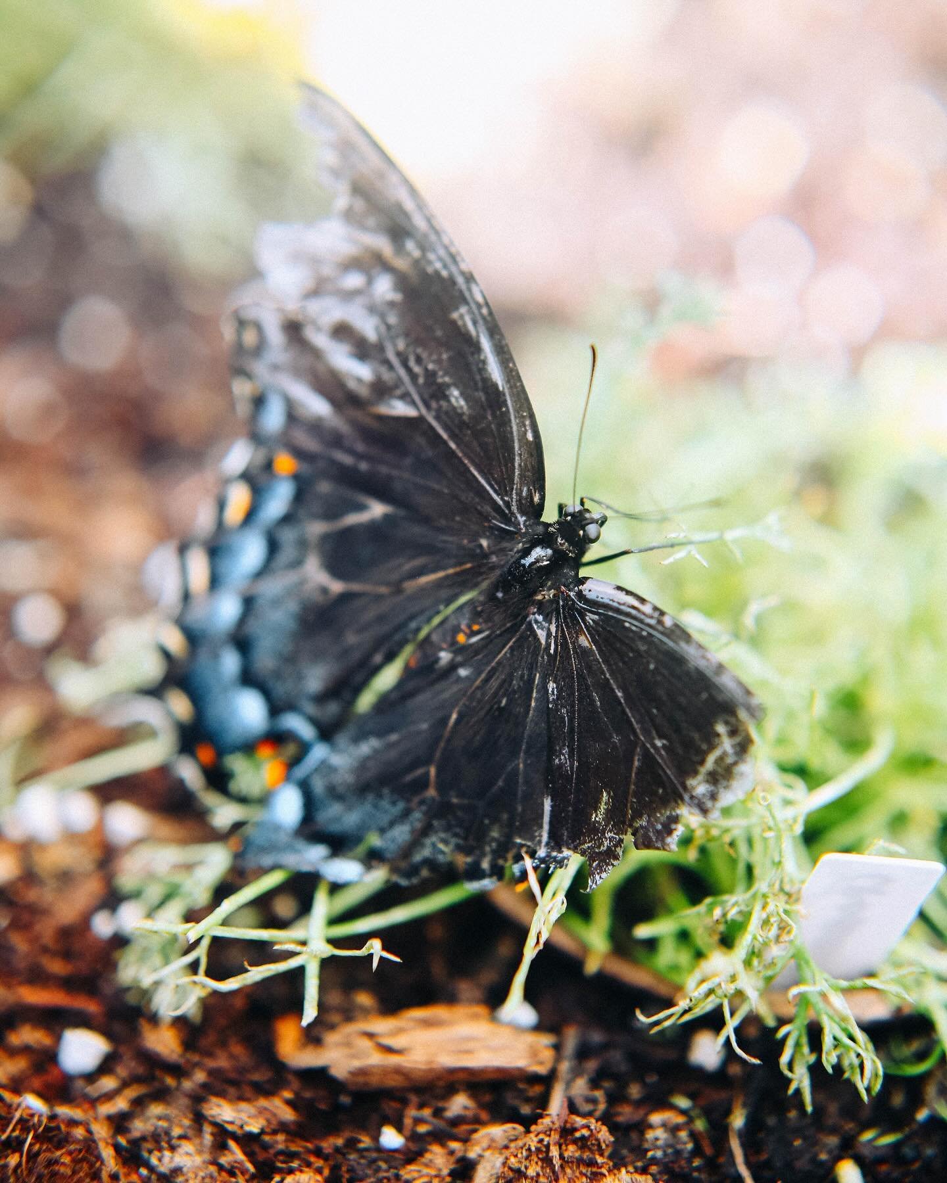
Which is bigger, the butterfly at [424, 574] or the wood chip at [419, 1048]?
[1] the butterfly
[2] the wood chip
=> 1
